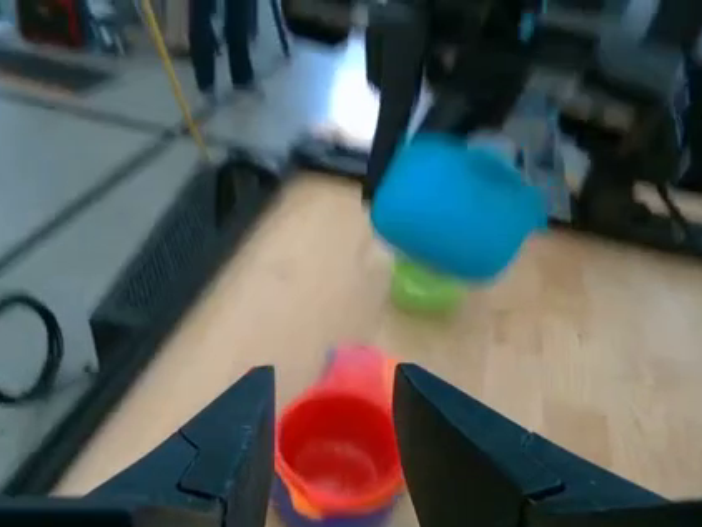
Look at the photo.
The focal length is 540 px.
Q: How wide should I open the fingers to get around the light blue cup seen at 456,213? (in millimetres) No need to be exact.
A: 63 millimeters
Q: the depth at the light blue cup seen at 456,213? (in millimetres) No need to be exact.
A: 215 millimeters
